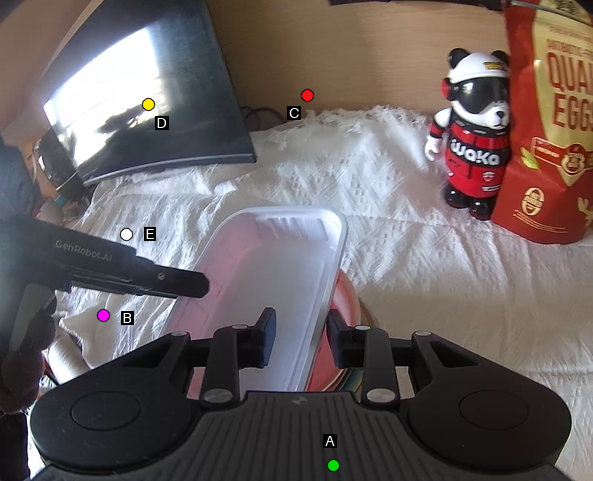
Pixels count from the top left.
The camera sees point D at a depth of 17 in.
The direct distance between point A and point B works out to 22 in.
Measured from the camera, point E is 21 in away.
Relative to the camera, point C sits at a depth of 18 in.
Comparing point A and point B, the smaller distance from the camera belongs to point A.
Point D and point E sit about 11 in from each other.
